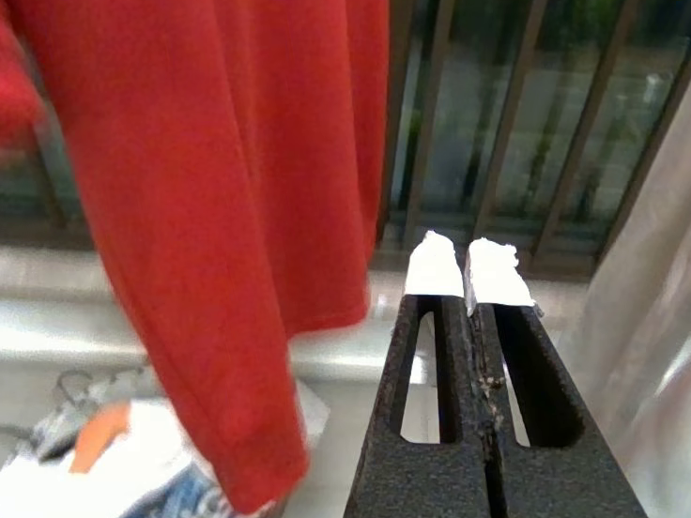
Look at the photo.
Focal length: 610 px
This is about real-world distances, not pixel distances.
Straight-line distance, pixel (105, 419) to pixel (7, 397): 60.3 cm.
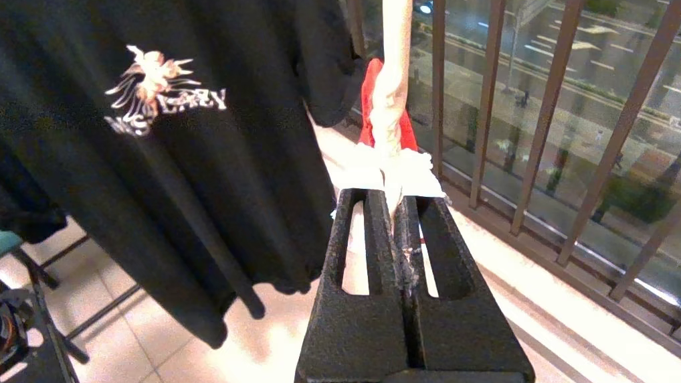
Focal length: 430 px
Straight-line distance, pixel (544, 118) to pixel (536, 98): 4.5 cm.
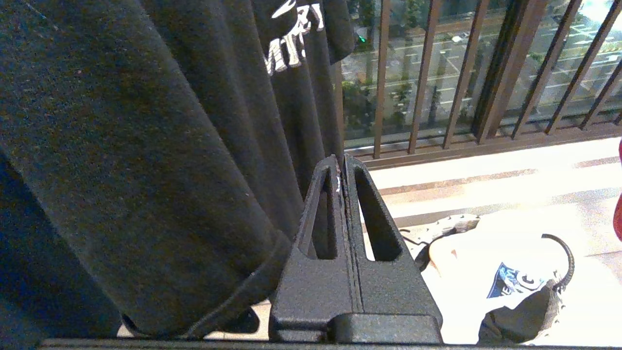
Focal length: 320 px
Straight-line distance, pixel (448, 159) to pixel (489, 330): 59.6 cm.
